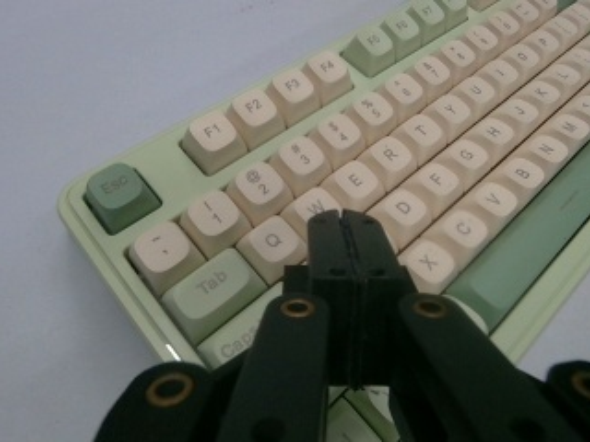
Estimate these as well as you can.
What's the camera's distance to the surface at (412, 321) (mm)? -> 67 mm
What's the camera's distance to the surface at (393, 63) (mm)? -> 181 mm
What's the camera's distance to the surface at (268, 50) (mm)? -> 229 mm
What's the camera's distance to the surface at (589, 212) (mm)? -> 144 mm
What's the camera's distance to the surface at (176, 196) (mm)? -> 139 mm
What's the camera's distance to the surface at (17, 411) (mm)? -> 127 mm
